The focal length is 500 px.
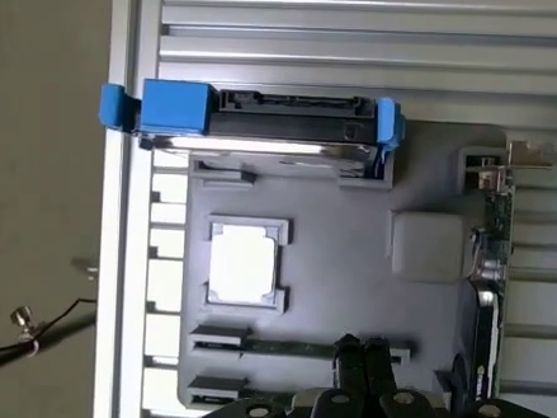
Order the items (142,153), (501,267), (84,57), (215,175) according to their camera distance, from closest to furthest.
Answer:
(501,267) → (215,175) → (142,153) → (84,57)

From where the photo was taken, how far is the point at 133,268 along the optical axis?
37.0cm

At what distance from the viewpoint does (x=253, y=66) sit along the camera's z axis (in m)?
0.358

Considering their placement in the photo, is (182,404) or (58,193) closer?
(182,404)

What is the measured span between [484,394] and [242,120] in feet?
0.618

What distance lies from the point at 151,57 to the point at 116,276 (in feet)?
0.522

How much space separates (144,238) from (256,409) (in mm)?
280

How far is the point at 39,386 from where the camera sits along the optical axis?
1336mm

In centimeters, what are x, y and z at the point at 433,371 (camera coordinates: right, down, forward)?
(10.3, 10.9, 32.3)

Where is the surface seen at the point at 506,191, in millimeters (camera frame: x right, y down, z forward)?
(118, -9, 249)

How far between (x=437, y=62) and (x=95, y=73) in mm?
1141

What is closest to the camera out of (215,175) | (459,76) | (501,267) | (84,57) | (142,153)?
(501,267)

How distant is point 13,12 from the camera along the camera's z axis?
1347 mm

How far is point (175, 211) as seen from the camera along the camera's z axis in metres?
0.364

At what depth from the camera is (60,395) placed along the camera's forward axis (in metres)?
1.326

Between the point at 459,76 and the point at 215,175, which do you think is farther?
the point at 459,76

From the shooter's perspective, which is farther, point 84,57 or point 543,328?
point 84,57

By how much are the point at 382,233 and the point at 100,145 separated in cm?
110.5

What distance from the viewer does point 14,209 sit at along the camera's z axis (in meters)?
1.340

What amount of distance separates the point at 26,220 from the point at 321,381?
120.8 cm

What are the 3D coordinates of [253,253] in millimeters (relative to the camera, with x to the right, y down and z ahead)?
(-16, 29, 332)

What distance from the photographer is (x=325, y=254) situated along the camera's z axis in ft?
1.102

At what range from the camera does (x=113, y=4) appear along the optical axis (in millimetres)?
374
